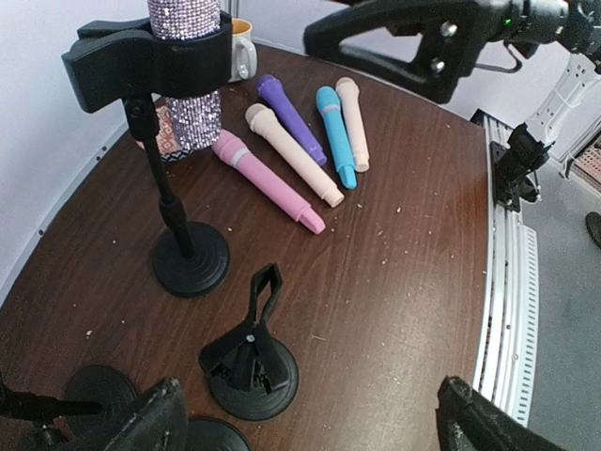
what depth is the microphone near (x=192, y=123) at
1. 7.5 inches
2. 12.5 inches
1

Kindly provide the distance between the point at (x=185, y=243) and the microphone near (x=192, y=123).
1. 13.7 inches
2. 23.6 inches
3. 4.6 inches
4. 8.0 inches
4

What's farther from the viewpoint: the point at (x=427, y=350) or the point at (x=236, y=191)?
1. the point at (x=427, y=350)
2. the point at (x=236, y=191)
2

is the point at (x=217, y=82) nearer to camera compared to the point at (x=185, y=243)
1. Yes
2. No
1

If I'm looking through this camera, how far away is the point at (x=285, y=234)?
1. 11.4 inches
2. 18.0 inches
2

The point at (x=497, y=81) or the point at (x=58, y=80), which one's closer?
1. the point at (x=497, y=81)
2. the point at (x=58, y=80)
2

